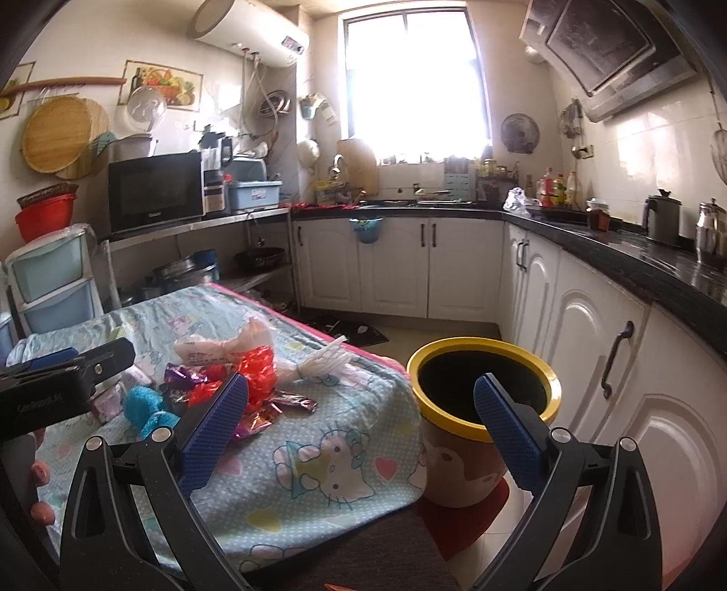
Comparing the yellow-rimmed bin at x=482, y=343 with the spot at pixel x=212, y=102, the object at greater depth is the spot at pixel x=212, y=102.
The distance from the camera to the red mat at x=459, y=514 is 385mm.
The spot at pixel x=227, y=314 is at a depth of 567mm.
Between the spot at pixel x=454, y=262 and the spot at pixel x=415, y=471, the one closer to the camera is the spot at pixel x=415, y=471.
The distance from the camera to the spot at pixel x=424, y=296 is 1601mm.
